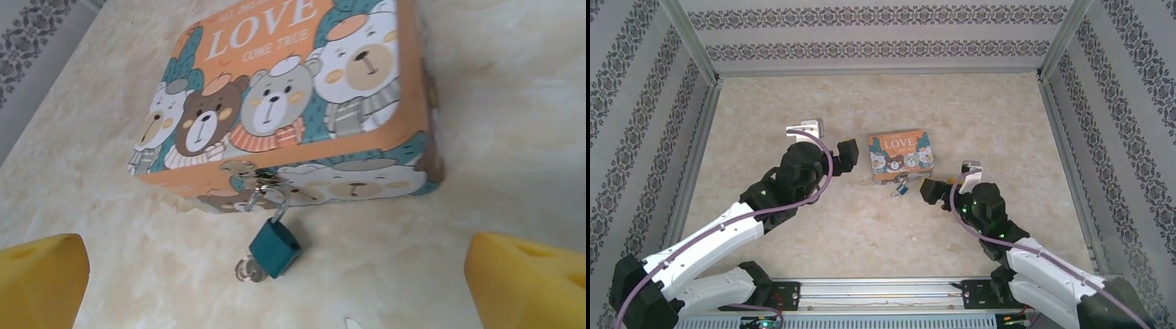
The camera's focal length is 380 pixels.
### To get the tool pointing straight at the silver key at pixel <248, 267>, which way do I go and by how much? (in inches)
Left by 0.6 inches, down by 4.6 inches

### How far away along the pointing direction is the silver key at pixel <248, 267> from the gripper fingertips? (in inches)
3.9 inches

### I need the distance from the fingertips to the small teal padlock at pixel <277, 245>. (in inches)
4.9 inches

